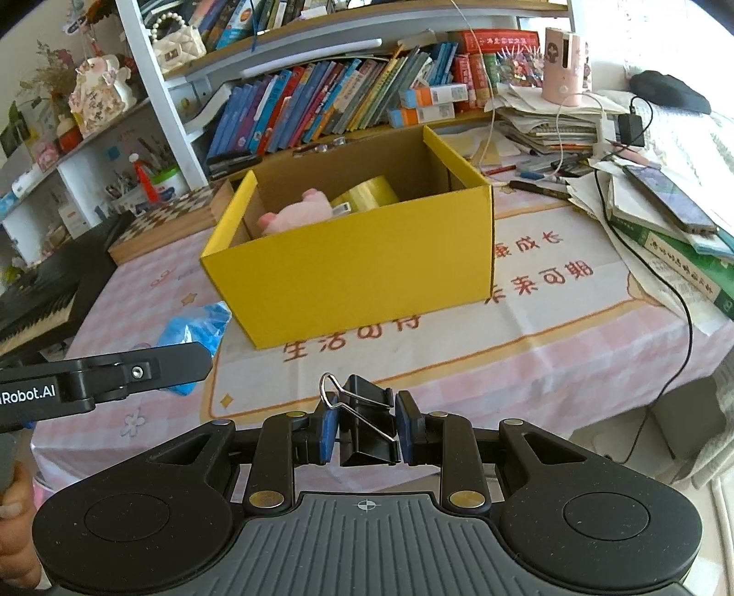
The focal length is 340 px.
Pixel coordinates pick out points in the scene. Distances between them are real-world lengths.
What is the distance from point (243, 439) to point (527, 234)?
0.389 meters

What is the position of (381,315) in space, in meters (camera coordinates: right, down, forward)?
(0.012, -0.002, 0.314)

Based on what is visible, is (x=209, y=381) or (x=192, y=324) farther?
(x=209, y=381)

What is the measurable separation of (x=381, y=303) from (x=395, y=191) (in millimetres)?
211

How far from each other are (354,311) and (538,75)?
746mm

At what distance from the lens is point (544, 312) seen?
0.949 feet

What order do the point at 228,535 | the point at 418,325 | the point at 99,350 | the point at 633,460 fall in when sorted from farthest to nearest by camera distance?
the point at 633,460 → the point at 99,350 → the point at 418,325 → the point at 228,535

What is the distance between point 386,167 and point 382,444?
0.387m

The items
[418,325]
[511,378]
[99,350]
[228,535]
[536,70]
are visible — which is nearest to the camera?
[228,535]

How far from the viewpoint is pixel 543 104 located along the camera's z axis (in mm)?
507

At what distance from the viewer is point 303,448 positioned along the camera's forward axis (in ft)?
0.297

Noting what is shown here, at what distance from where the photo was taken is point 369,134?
0.680 meters

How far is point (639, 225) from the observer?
11.74 inches

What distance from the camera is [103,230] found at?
0.665m

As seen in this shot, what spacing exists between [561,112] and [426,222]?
489 mm

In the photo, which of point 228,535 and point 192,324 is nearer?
point 228,535

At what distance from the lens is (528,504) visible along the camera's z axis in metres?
0.051

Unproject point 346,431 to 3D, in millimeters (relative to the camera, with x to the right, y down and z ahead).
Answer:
(-8, 41, 117)

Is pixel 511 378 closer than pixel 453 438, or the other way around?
pixel 453 438

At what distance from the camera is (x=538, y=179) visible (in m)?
0.463

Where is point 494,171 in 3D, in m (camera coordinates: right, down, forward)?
(0.208, -0.242, 0.505)

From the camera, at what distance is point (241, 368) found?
1.052 ft

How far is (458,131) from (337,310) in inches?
23.43
